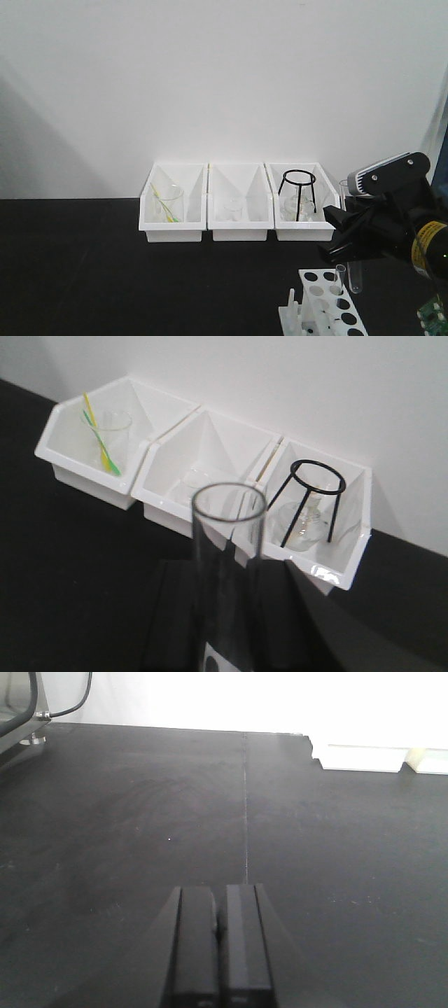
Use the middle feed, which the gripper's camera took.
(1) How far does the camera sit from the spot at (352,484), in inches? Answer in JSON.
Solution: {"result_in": 23.1}
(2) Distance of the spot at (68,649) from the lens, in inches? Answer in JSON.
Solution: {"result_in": 14.2}
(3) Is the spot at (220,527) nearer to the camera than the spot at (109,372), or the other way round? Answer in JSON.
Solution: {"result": "spot at (220,527)"}
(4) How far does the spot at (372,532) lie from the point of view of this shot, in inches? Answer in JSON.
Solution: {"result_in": 24.9}
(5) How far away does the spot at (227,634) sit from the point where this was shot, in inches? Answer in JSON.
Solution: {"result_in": 3.8}
